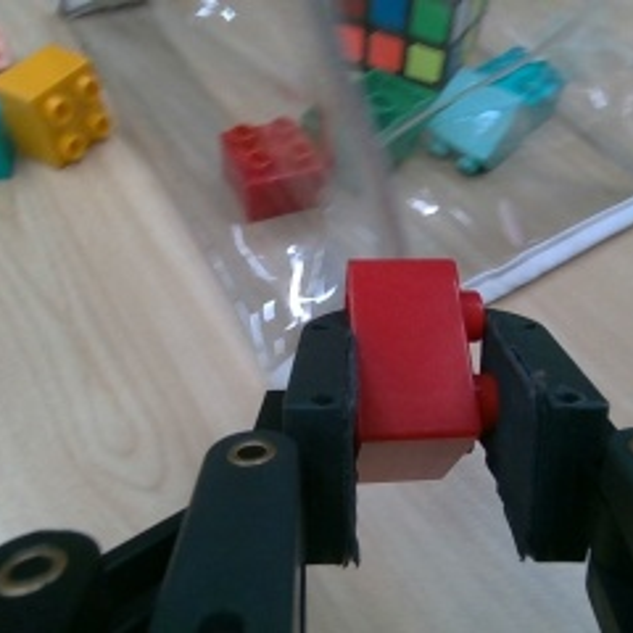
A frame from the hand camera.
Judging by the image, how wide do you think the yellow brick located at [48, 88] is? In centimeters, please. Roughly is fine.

4 centimeters

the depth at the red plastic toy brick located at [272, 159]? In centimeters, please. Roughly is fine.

21 centimeters

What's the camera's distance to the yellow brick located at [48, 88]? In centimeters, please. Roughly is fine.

20 centimeters

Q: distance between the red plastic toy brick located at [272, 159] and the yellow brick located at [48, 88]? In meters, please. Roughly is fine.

0.08 meters

